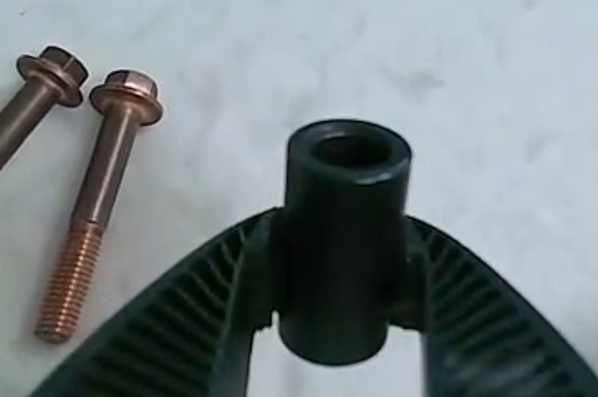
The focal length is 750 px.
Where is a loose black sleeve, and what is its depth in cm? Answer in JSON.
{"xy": [347, 214], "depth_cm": 11.6}
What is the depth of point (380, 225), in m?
0.118
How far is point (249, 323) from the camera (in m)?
0.114
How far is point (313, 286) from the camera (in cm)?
12.3
